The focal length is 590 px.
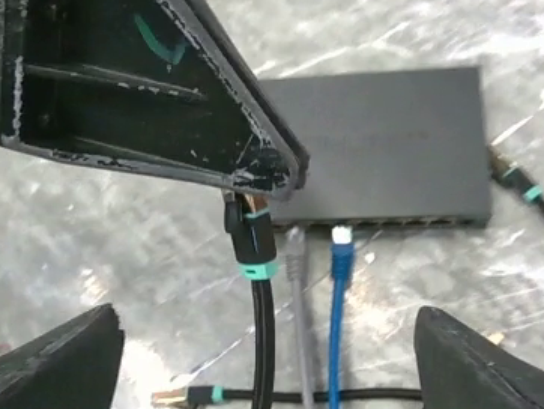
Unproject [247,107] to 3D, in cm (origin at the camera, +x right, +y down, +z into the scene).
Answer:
(-0.7, -2.7, 17.2)

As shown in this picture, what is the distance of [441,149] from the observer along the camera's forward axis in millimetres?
355

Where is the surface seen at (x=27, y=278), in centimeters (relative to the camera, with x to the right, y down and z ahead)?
(-16.5, 5.1, 40.1)

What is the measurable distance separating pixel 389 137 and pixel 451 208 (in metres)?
0.058

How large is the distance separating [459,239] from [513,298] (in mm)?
47

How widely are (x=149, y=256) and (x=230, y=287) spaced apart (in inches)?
2.38

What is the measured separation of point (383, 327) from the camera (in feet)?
1.138

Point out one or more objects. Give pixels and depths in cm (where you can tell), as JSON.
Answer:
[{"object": "blue plug", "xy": [341, 254], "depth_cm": 35.0}, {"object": "teal band", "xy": [256, 272]}, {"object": "flat black switch box", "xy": [395, 139], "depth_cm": 36.3}, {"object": "loose gold-tipped plug", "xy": [178, 399], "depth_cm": 35.1}, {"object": "grey plug", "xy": [298, 251], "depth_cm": 35.9}]

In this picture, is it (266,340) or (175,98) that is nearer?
(175,98)

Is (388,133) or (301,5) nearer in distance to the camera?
(388,133)

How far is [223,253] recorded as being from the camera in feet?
1.255

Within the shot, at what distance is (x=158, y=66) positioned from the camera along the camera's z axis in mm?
172

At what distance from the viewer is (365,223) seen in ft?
1.185

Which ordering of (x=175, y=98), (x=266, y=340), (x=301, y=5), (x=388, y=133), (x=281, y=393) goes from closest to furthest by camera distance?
(x=175, y=98) < (x=266, y=340) < (x=281, y=393) < (x=388, y=133) < (x=301, y=5)

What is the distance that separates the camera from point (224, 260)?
1.247ft

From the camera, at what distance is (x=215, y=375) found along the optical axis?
13.93 inches

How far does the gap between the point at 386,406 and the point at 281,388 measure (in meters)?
0.062

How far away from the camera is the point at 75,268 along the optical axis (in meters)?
0.397
